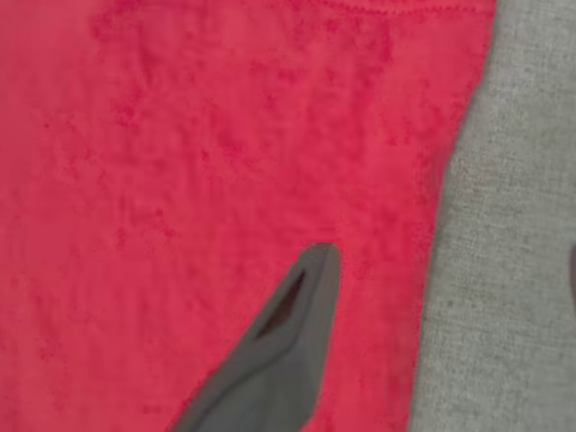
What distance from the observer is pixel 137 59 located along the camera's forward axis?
0.704 ft

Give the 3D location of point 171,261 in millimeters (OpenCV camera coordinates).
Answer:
(-36, 15, 203)

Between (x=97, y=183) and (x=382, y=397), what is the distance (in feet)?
0.38

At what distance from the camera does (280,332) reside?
0.09m

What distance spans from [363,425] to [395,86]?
4.28 inches

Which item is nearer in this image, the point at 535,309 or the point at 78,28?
the point at 535,309

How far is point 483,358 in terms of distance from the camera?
0.569ft

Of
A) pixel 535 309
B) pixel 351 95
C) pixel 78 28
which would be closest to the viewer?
pixel 535 309

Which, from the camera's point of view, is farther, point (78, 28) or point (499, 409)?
point (78, 28)

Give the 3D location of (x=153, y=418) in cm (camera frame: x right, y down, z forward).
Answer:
(-4.1, 6.4, 20.0)

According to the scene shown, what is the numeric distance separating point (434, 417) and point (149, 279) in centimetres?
10.1

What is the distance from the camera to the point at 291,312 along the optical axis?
0.09 metres

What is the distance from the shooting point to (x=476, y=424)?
0.566 ft

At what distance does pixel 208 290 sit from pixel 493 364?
0.09 meters

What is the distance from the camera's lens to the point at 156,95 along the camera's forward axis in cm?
21.1

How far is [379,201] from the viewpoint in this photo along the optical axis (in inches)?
7.37

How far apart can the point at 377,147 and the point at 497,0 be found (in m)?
0.06

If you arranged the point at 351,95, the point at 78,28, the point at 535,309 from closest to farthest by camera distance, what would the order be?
the point at 535,309, the point at 351,95, the point at 78,28

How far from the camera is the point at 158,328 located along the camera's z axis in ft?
0.67

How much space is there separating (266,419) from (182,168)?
0.14 metres

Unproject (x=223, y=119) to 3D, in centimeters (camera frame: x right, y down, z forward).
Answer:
(-2.0, -3.2, 20.4)

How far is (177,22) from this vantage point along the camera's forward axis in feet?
0.70

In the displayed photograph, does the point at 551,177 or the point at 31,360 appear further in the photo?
the point at 31,360
